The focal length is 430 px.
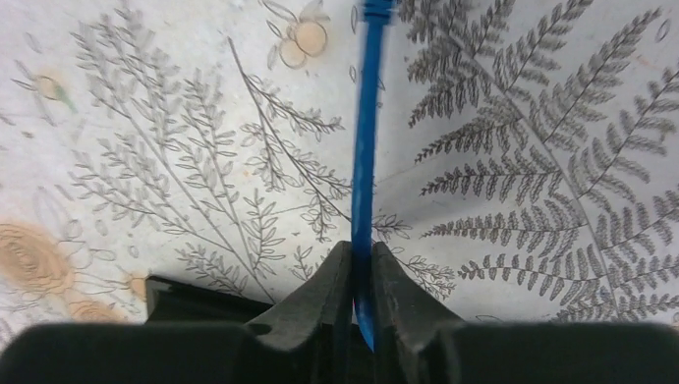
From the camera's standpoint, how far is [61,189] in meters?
0.171

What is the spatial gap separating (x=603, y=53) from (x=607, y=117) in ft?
0.064

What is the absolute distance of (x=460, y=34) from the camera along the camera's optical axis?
120mm

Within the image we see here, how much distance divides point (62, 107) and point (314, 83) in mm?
91

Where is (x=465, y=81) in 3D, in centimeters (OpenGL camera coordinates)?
(3.8, 3.3, -12.6)

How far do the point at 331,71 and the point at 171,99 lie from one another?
55 mm

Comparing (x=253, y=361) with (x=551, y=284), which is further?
(x=551, y=284)

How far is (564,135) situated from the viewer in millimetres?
129

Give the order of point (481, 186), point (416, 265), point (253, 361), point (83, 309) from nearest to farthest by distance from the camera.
point (253, 361), point (481, 186), point (416, 265), point (83, 309)

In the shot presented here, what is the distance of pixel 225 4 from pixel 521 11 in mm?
84

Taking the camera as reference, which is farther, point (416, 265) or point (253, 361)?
point (416, 265)

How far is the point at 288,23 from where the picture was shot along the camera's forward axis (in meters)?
0.126

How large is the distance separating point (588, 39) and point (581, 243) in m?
0.071

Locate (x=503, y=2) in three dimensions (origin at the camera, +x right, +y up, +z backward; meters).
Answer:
(0.045, 0.052, -0.114)

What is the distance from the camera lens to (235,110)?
14.3 cm

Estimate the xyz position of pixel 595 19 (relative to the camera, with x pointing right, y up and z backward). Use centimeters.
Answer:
(7.0, 4.7, -11.2)

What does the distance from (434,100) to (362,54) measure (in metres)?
0.026

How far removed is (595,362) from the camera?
3.1 centimetres

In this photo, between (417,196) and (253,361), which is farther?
(417,196)

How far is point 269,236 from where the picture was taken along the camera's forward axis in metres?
0.166

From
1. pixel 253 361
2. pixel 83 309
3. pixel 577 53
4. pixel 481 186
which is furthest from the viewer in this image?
pixel 83 309

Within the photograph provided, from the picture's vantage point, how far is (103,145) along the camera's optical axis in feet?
0.517

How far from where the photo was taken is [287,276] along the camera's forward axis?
17.5 centimetres
